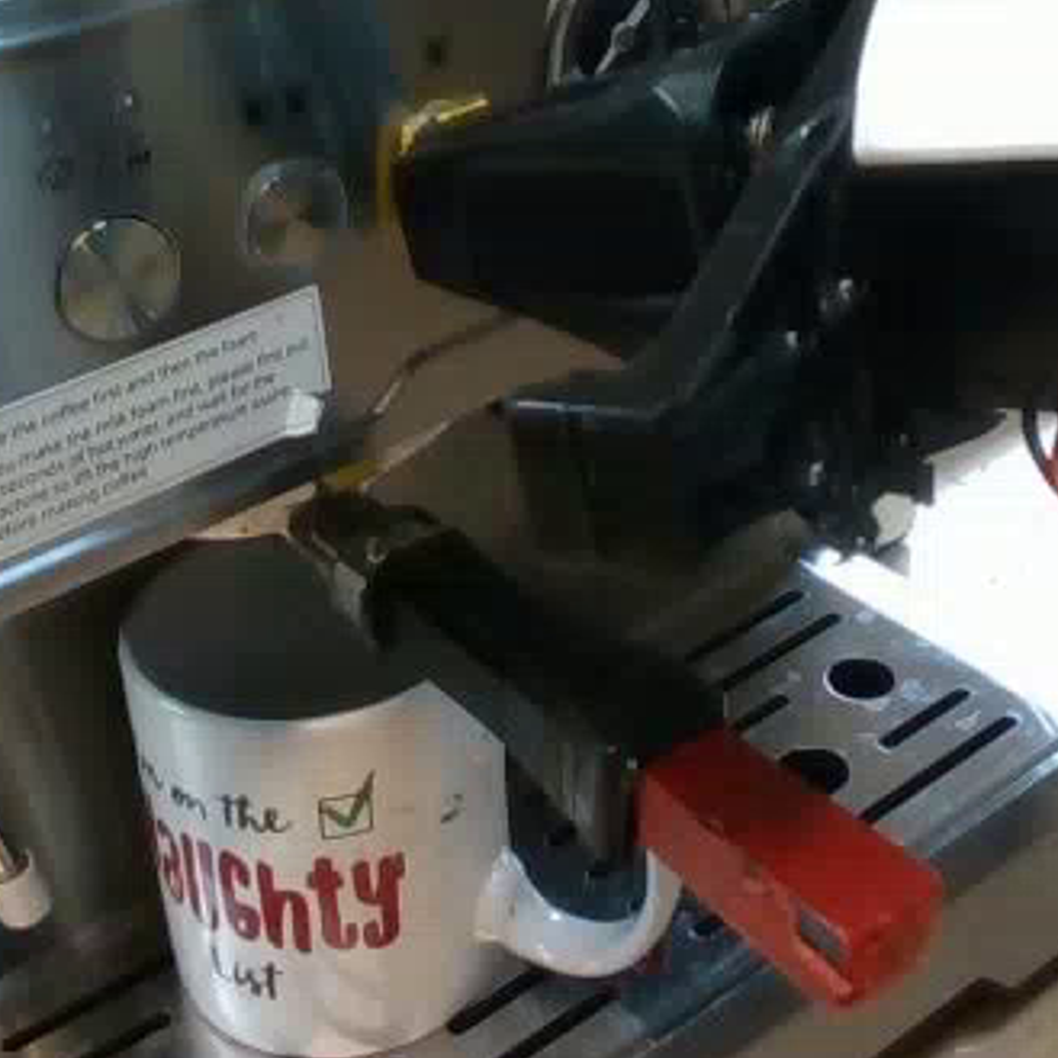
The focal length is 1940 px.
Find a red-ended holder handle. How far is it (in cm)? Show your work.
Pixel: (818, 892)
Endpoints: (645, 778), (914, 960)
Size in the image = √((914 − 645)² + (960 − 778)²) = 325 px
Physical size ≈ 4.7 cm
Distance = focal length × physical size / size in the image = 1940 × 4.7 / 325 = 28.1 cm
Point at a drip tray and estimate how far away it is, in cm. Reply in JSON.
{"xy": [1046, 821], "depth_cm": 49.3}
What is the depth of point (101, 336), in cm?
28.7
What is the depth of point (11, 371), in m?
0.28
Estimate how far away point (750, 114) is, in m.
0.28
